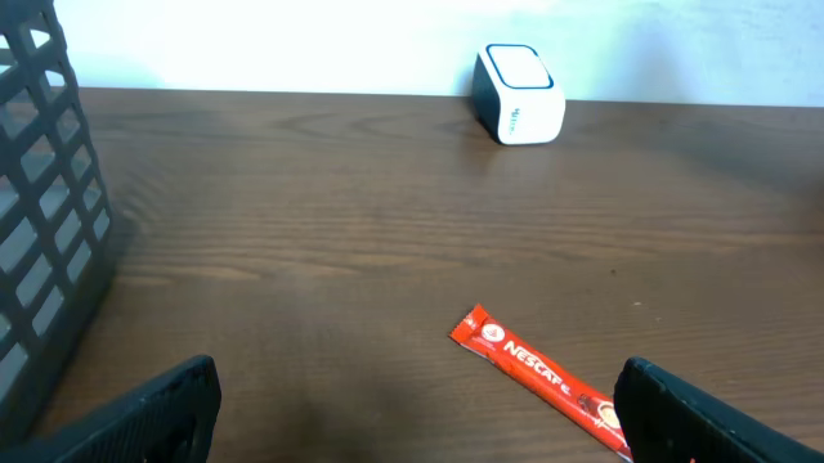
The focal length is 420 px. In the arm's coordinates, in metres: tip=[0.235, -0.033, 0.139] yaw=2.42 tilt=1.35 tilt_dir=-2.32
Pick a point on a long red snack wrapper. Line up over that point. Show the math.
Long red snack wrapper: at (482, 335)
Where the gripper would land: below the image
Gap right in the image ≈ 0.061 m
Gap up in the image ≈ 0.123 m
Image right, in the arm's axes = (cos(yaw), sin(yaw)) = (cos(2.42), sin(2.42)) = (-0.751, 0.661)
Image up, in the arm's axes = (-sin(yaw), cos(yaw)) = (-0.661, -0.751)
Move = gap right × image right + gap up × image up = 0.061 × (-0.751, 0.661) + 0.123 × (-0.661, -0.751) = (-0.127, -0.052) m
Target = tip + move = (0.235, -0.033) + (-0.127, -0.052) = (0.108, -0.085) m
Distance to move = √((-0.127)² + (-0.052)²) = 0.137 m
Already lined up (within 0.02 m)? 0.137 ≥ 0.02, so no
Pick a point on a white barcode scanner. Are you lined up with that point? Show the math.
White barcode scanner: at (519, 100)
Where the gripper would land: below the image
Gap right in the image ≈ 0.129 m
Gap up in the image ≈ 0.417 m
Image right, in the arm's axes = (cos(yaw), sin(yaw)) = (cos(2.42), sin(2.42)) = (-0.751, 0.661)
Image up, in the arm's axes = (-sin(yaw), cos(yaw)) = (-0.661, -0.751)
Move = gap right × image right + gap up × image up = 0.129 × (-0.751, 0.661) + 0.417 × (-0.661, -0.751) = (-0.373, -0.228) m
Target = tip + move = (0.235, -0.033) + (-0.373, -0.228) = (-0.138, -0.261) m
Distance to move = √((-0.373)² + (-0.228)²) = 0.437 m
Lined up (within 0.02 m)? 0.437 ≥ 0.02, so no
